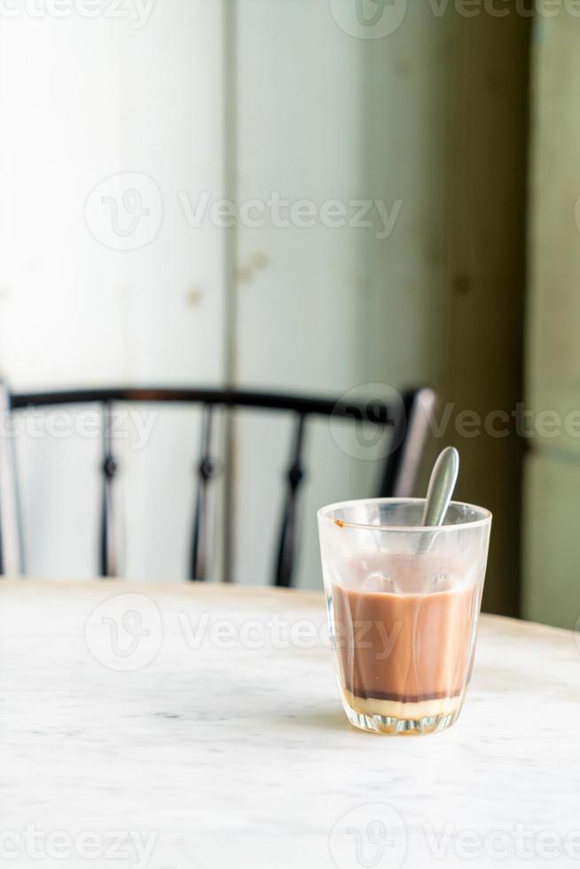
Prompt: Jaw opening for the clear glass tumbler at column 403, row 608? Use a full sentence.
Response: Width-wise, the clear glass tumbler at column 403, row 608 comes in at 2.5 inches.

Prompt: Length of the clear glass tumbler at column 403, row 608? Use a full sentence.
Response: The length of the clear glass tumbler at column 403, row 608 is about 4.0 inches.

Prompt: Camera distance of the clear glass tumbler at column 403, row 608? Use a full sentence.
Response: The clear glass tumbler at column 403, row 608 lies at roughly 25.5 inches from the camera.

